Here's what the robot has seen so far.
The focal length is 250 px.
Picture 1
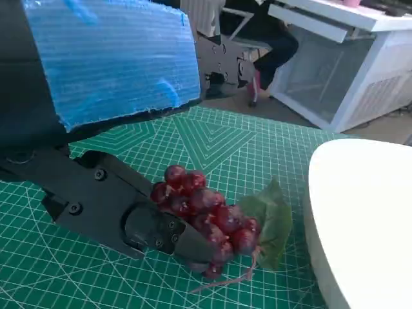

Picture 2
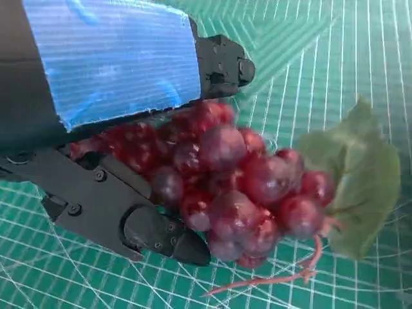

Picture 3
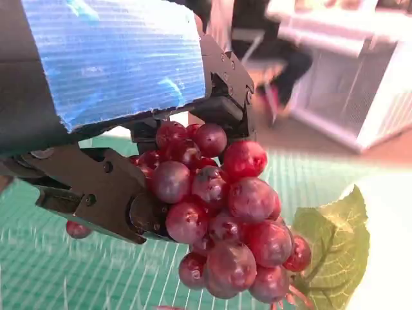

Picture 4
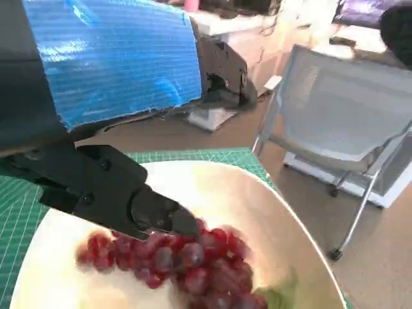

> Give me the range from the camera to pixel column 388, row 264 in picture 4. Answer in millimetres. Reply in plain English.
Maybe 1122 millimetres.
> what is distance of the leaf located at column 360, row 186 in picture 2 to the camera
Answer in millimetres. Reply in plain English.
130 millimetres.
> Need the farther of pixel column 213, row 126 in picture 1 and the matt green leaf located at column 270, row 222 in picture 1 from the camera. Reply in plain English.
It's pixel column 213, row 126 in picture 1.
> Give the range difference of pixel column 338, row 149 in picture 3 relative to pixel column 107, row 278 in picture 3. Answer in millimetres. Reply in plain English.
I'd say 1362 millimetres.
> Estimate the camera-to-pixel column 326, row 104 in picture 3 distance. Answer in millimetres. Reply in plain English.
About 1681 millimetres.
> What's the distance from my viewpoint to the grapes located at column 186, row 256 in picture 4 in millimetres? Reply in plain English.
201 millimetres.
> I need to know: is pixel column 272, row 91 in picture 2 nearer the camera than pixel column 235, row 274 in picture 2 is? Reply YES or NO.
NO.
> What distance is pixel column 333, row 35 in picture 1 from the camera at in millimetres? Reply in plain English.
Roughly 1214 millimetres.
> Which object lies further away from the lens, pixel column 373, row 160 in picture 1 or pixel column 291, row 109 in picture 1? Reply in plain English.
It would be pixel column 291, row 109 in picture 1.
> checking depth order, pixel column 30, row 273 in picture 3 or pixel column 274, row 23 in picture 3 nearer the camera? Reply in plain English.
Pixel column 30, row 273 in picture 3 is nearer the lens.
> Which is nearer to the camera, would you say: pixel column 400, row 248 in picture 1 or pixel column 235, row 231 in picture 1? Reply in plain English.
Pretty sure it's pixel column 235, row 231 in picture 1.
